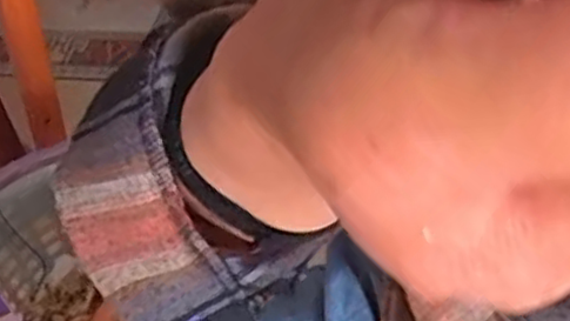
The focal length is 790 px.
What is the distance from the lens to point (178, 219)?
0.905 feet

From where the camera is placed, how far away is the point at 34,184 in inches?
30.75

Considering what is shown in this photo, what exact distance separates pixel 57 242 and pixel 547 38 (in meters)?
0.81

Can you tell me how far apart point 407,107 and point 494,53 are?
1.2 centimetres

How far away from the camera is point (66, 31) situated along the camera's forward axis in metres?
1.51

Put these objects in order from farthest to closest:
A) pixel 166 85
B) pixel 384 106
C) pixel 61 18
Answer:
pixel 61 18 > pixel 166 85 > pixel 384 106

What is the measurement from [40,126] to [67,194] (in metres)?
0.84

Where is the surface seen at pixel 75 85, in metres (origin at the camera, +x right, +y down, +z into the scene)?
(-0.365, -0.131, 1.375)

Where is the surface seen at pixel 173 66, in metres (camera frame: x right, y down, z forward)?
(-0.038, -0.032, 0.269)

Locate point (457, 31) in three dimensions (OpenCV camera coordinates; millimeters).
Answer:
(20, -15, 94)

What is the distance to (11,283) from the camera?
0.80 meters

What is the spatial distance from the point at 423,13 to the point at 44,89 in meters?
1.03

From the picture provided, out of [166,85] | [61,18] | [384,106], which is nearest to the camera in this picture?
[384,106]

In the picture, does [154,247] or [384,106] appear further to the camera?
[154,247]

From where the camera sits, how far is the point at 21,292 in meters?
0.81

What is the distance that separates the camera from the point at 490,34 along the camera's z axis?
0.09m

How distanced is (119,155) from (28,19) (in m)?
0.83

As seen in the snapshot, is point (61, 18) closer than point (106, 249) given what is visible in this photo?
No

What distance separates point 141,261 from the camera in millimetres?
280

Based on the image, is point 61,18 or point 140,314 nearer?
point 140,314

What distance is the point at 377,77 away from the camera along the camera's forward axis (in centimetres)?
9.8

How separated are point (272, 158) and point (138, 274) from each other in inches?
4.22

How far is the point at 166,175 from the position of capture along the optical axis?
264 millimetres
